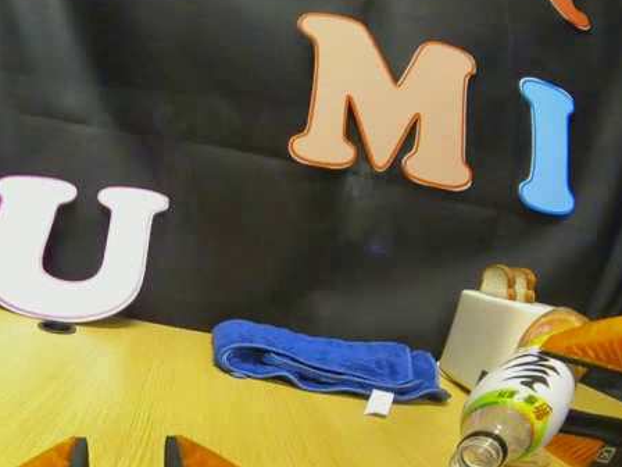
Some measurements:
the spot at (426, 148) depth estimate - 82.1 centimetres
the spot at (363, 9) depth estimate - 79.8 centimetres
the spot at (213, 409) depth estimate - 41.1 centimetres
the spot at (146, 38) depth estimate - 75.0 centimetres
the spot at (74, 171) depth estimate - 73.9 centimetres
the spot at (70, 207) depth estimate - 73.9 centimetres
